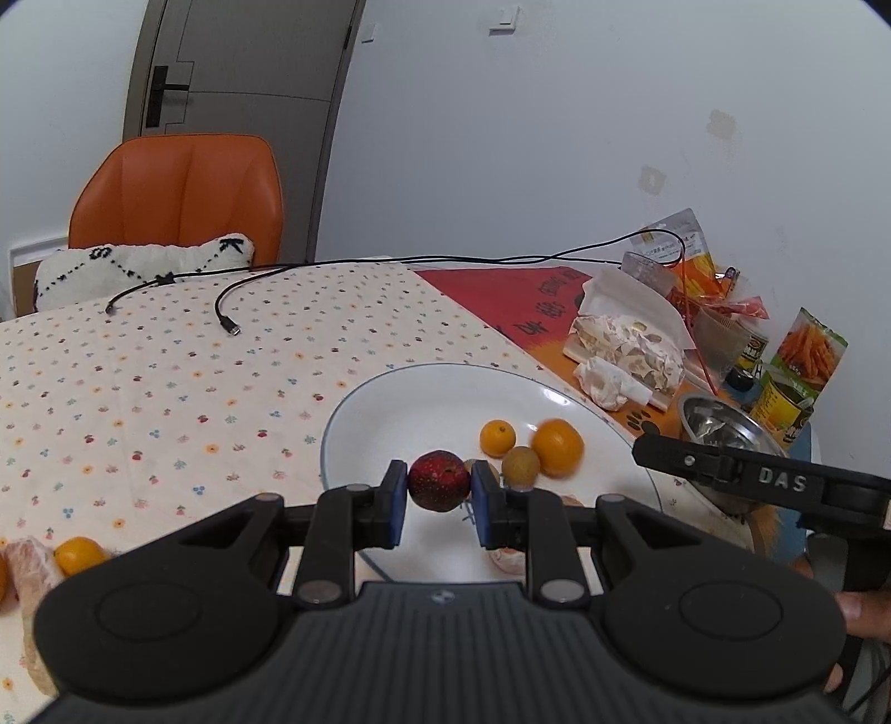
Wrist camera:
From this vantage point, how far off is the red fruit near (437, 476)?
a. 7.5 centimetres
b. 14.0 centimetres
b
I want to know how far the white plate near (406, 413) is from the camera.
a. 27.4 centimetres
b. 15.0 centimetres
a
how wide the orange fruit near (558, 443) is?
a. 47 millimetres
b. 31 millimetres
b
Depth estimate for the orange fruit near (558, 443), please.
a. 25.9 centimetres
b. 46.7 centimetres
a
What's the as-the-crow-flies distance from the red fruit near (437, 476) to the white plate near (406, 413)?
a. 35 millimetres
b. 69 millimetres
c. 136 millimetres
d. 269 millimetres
c
